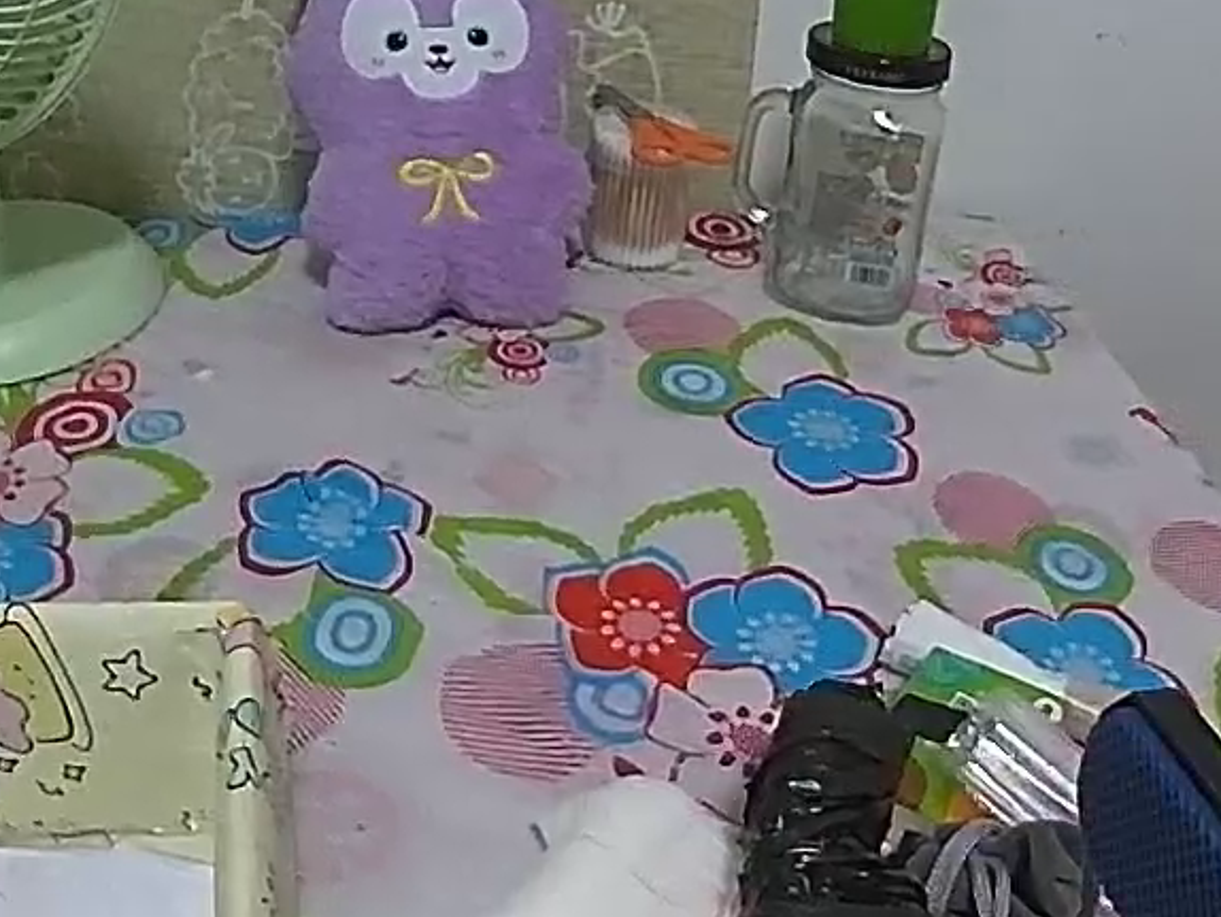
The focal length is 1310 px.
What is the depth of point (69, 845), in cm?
32.9
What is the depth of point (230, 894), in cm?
23.8
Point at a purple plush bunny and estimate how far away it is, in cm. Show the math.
Pixel: (426, 60)
Edges: (310, 125), (562, 101)
Span in the image = sqrt((562 - 310)^2 + (125 - 101)^2) = 253 px
Actual span ≈ 12.4 cm
Depth = focal length * actual span / span in the image = 1310 * 12.4 / 253 = 64.2 cm
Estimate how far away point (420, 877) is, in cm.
35.2
